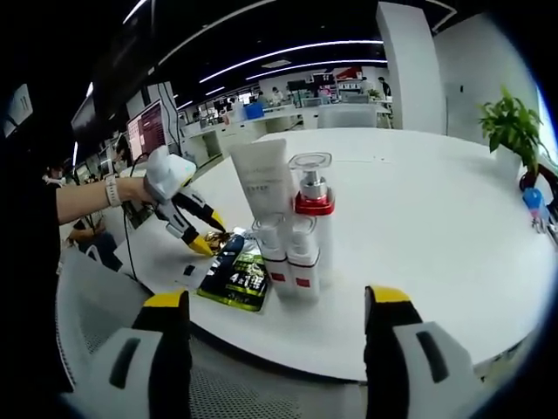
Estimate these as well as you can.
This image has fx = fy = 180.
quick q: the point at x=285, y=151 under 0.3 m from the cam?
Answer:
yes
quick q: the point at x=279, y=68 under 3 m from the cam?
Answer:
no
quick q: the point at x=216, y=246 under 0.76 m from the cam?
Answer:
yes
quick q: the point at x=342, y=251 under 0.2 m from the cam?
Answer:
no
